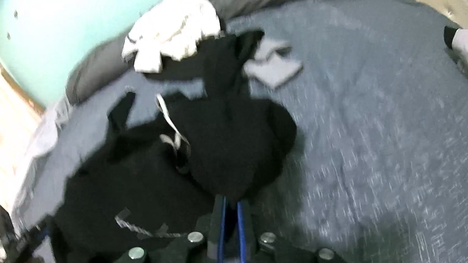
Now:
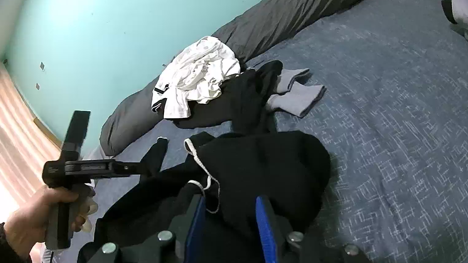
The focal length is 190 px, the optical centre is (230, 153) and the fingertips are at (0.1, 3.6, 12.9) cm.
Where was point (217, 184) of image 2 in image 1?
[188, 145]
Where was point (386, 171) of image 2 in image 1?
[348, 158]
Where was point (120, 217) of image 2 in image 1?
[86, 175]
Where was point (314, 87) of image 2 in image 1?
[291, 63]
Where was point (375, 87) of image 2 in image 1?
[352, 78]
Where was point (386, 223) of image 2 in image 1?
[341, 204]
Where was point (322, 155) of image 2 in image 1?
[290, 128]
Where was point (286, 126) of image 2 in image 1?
[259, 94]
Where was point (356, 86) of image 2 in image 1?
[334, 72]
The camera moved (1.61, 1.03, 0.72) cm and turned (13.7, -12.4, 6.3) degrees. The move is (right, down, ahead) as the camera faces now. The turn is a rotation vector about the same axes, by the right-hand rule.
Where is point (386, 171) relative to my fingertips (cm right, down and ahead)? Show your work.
In image 1: (348, 158)
Lens distortion: too large to triangulate
Depth by eye ≈ 14.0 cm
Right of the camera ≈ 15.5 cm
Down from the camera ≈ 1.8 cm
Offset = (right, down, depth) − fingertips = (15.5, 1.8, 14.0) − (0.1, 3.6, 12.9) = (15.4, -1.8, 1.1) cm
Between the fingers? no
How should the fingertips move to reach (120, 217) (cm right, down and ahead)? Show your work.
In image 1: (86, 175)
Lens distortion: too large to triangulate
Depth by eye ≈ 27.8 cm
Right of the camera ≈ -19.3 cm
Down from the camera ≈ 11.3 cm
Offset = (right, down, depth) − fingertips = (-19.3, 11.3, 27.8) − (0.1, 3.6, 12.9) = (-19.4, 7.7, 14.9) cm
Between the fingers? no
